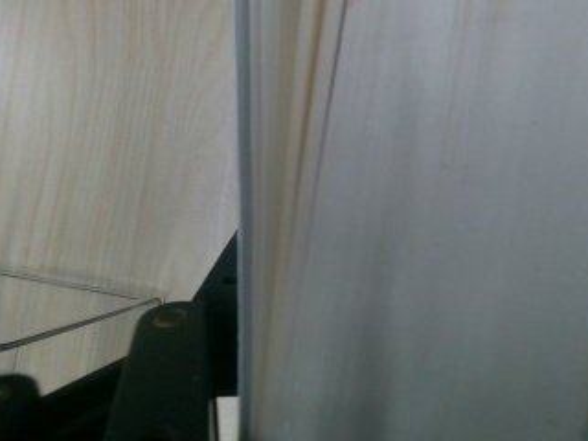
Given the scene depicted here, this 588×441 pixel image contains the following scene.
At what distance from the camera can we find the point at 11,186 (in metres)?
0.318

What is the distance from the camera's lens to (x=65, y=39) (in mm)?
318

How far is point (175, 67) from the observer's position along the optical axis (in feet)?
1.000

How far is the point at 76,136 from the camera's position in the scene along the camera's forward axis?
1.026 feet

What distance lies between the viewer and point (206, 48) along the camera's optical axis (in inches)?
11.90

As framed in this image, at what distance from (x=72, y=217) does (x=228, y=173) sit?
12.2cm

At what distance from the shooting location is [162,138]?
0.995ft

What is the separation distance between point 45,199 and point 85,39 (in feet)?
0.409

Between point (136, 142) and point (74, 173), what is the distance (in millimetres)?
53

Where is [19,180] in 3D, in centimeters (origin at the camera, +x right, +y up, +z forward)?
(-20.5, 3.0, 31.7)

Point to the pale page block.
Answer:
(452, 221)

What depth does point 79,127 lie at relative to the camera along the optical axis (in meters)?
0.313

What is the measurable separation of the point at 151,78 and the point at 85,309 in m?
0.178

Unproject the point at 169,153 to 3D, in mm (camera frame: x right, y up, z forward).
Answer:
(-90, 49, 302)

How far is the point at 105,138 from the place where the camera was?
30.9cm

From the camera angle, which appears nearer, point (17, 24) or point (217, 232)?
point (217, 232)

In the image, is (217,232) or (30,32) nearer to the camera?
(217,232)

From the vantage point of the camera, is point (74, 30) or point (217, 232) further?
point (74, 30)
